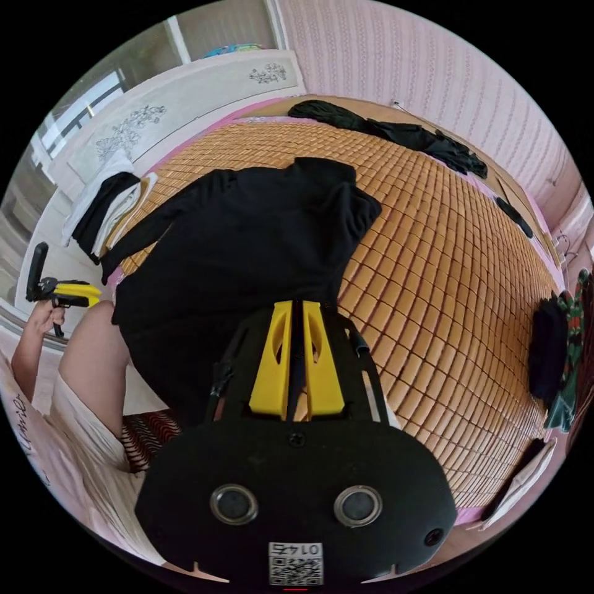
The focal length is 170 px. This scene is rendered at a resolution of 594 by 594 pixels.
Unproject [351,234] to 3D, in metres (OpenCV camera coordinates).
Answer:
(0.091, -0.116, 0.266)

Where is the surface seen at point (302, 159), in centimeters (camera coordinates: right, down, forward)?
(1.2, -36.3, 34.5)

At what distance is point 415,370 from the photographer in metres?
0.201

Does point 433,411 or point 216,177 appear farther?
point 216,177

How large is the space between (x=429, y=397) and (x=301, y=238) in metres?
0.322

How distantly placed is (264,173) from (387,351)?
1.478 ft

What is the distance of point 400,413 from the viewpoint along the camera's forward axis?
0.185 metres

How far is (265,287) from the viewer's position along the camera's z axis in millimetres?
257

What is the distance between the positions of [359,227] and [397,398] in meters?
0.272

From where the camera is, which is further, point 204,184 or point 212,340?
point 204,184

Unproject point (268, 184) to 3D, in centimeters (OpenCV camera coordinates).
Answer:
(-6.6, -27.0, 33.2)

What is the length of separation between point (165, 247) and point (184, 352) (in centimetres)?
24.2

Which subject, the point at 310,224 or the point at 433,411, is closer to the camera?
the point at 433,411

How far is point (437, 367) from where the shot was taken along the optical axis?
19.6 cm

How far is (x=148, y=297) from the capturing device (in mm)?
272

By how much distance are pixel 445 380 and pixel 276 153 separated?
0.676 m

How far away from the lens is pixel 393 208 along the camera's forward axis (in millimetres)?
301

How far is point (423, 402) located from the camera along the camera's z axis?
184 millimetres

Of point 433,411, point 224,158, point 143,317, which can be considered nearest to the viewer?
point 433,411

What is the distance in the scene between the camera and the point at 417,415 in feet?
0.588

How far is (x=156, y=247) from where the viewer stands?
313 mm

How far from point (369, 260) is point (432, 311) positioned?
0.438ft

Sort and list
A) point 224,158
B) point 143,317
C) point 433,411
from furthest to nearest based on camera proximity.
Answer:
point 224,158, point 143,317, point 433,411
